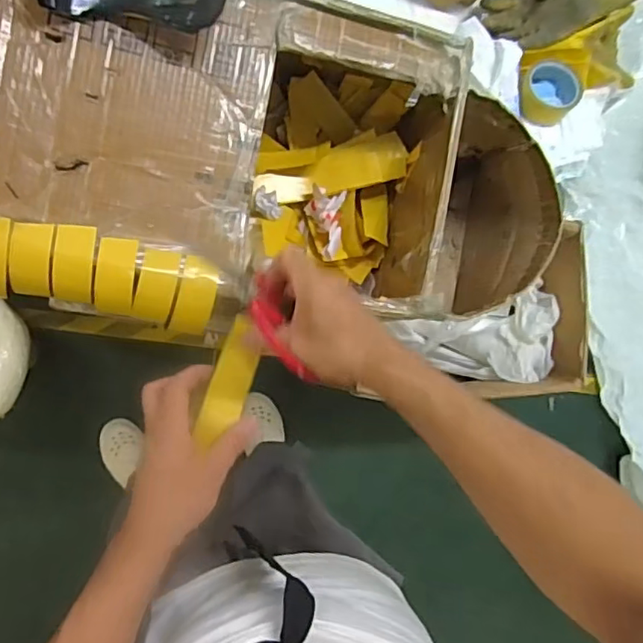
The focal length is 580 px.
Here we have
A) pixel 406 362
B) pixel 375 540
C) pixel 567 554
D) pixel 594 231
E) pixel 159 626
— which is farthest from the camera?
pixel 594 231

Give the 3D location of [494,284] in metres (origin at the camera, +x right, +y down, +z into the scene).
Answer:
(0.214, -0.045, 0.772)

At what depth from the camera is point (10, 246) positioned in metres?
0.489

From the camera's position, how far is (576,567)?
0.402 metres

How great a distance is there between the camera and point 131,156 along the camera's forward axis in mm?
542

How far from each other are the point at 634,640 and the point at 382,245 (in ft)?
1.540

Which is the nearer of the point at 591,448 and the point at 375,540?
the point at 375,540

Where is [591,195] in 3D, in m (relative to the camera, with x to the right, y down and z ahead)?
(0.677, -0.320, 1.592)

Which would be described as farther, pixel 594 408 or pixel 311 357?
pixel 594 408

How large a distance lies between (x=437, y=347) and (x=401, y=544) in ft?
1.578

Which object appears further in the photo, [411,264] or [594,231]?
[594,231]

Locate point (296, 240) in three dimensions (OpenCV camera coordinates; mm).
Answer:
(-35, -100, 725)

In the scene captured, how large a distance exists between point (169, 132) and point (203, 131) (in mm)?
34

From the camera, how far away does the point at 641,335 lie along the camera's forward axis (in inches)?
65.48

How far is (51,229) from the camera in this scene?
0.503 meters

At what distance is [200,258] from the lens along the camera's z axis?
54.7 cm

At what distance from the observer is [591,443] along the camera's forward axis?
162.3 centimetres

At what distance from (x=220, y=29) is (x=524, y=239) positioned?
1.440 ft

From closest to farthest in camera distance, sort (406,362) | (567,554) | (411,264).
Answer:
(567,554) < (406,362) < (411,264)

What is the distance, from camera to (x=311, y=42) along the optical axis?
58.7cm

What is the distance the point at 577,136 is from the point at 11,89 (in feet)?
2.809

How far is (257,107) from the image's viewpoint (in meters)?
0.576

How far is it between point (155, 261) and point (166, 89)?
16.8 cm
